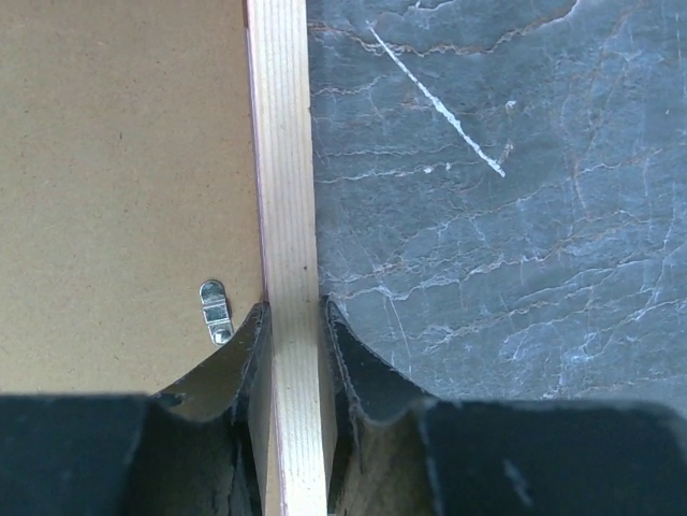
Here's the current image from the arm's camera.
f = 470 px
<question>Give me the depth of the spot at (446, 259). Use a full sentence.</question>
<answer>The image puts the spot at (446, 259) at a depth of 17.2cm.</answer>
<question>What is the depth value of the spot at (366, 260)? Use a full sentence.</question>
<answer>The camera is separated from the spot at (366, 260) by 16.5cm.</answer>
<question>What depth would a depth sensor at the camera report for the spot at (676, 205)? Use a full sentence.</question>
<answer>The spot at (676, 205) lies at roughly 18.5cm from the camera.</answer>
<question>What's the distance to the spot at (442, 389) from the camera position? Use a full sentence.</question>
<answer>The distance between the camera and the spot at (442, 389) comes out to 18.6cm.</answer>
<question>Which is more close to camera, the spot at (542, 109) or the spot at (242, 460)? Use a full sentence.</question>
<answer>Of the spot at (242, 460) and the spot at (542, 109), the one nearer the lens is the spot at (242, 460).</answer>
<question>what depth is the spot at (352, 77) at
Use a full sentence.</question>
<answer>The spot at (352, 77) appears at a camera distance of 14.8cm.</answer>
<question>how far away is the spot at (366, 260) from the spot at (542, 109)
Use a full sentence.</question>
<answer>The 3D distance between the spot at (542, 109) and the spot at (366, 260) comes to 7.9cm.</answer>
